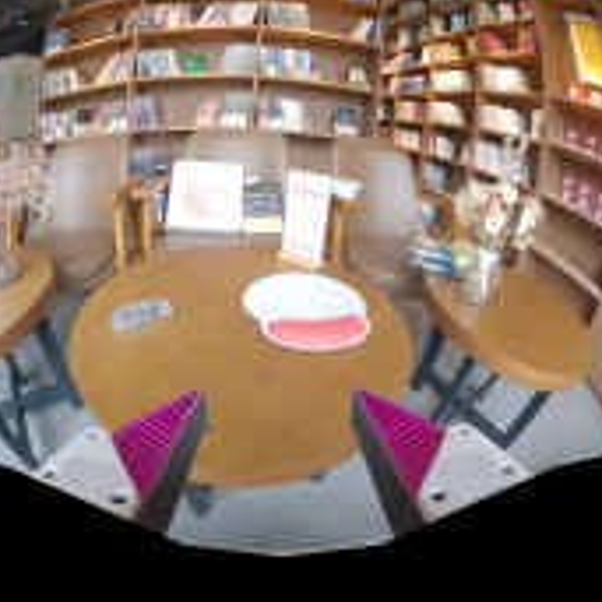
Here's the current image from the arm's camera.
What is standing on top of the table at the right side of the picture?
A vase of dried flowers.
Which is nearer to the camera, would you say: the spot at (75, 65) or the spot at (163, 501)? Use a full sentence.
In the depth comparison of the spot at (75, 65) and the spot at (163, 501), the closer one is the spot at (163, 501).
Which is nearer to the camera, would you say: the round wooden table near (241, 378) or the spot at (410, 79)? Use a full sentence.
Out of the round wooden table near (241, 378) and the spot at (410, 79), closest to the camera is the round wooden table near (241, 378).
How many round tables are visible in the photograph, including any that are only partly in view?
Three round tables.
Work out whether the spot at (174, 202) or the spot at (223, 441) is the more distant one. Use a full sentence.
Of the two, the spot at (174, 202) and the spot at (223, 441), the farther is the spot at (174, 202).
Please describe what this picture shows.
The picture shows a gripper with two magenta-lined fingers facing a round wooden table that holds a white and pink mat and a few other items, with brown chairs and tall shelves full of books behind it.
